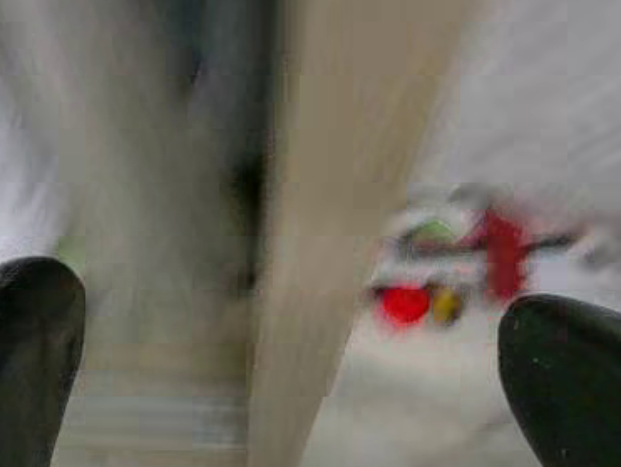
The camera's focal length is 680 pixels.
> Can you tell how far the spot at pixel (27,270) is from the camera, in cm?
Around 9.1 cm.
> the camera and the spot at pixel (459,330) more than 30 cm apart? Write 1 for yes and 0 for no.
1
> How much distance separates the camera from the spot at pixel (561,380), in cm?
Looks like 9.0 cm.
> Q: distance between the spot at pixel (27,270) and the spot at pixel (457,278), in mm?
approx 713 mm
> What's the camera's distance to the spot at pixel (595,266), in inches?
About 31.2 in from the camera.
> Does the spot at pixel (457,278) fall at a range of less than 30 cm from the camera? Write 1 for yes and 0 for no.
0
